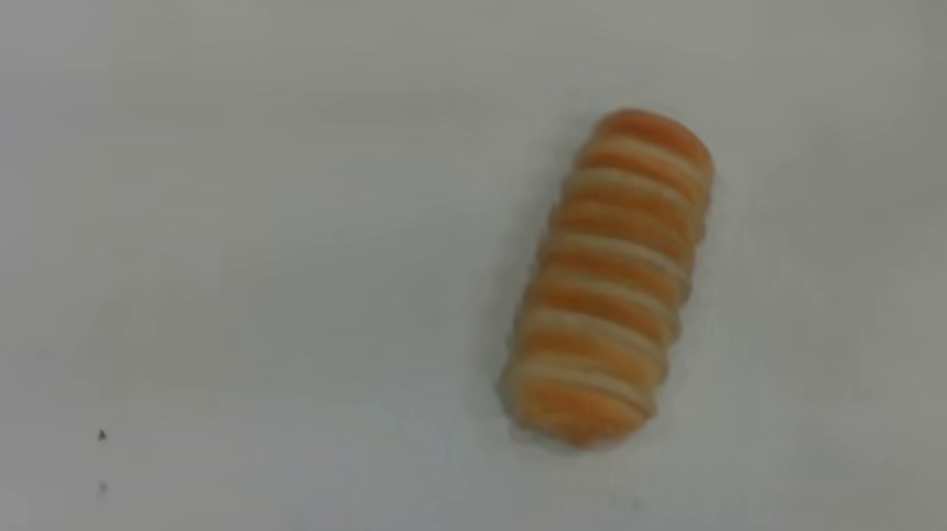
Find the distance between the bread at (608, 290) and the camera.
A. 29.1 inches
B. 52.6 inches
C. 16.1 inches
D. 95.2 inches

C. 16.1 inches

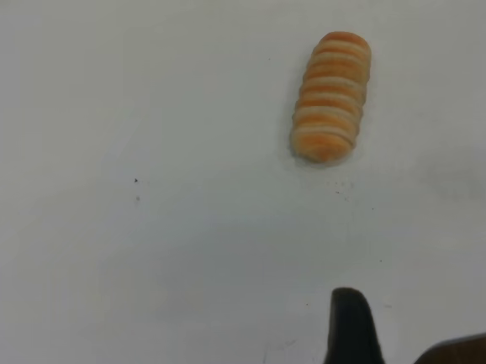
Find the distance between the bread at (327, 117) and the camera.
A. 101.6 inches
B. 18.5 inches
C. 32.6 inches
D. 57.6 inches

B. 18.5 inches

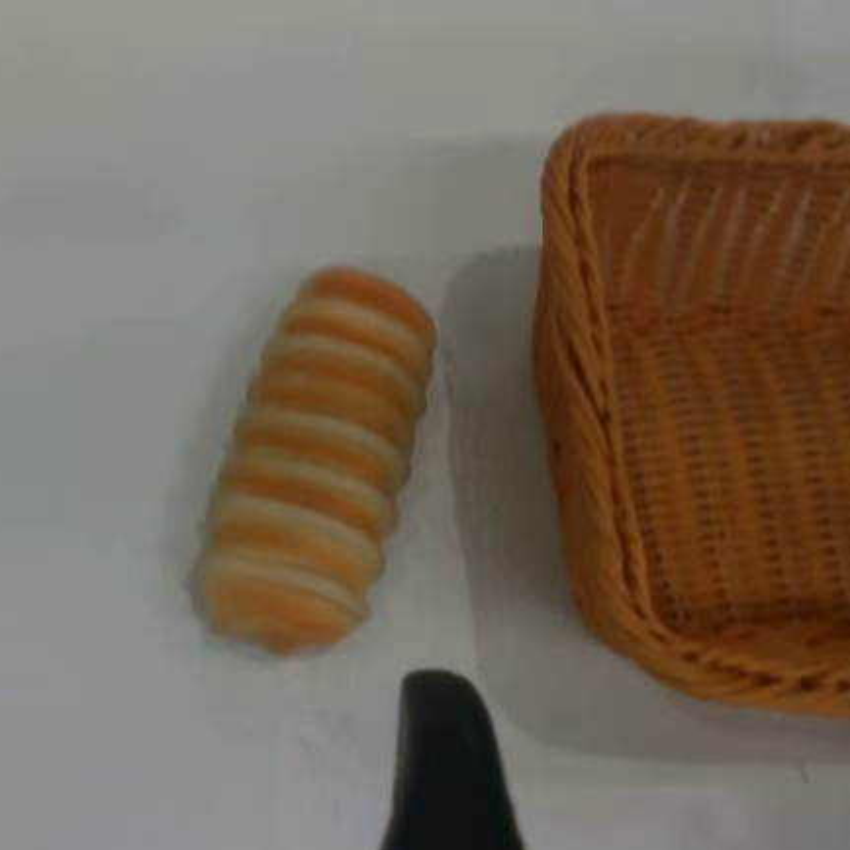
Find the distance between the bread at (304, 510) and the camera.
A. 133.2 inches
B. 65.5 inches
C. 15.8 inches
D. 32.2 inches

C. 15.8 inches

